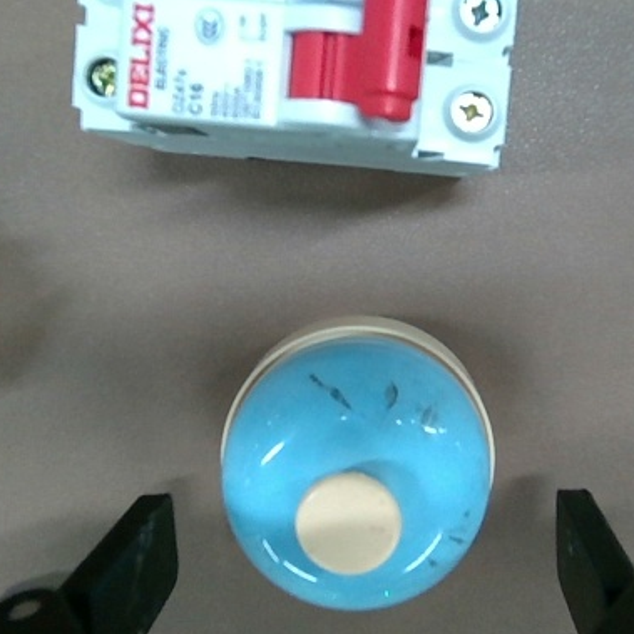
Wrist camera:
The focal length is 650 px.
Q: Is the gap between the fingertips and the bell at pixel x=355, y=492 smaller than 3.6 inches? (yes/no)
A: yes
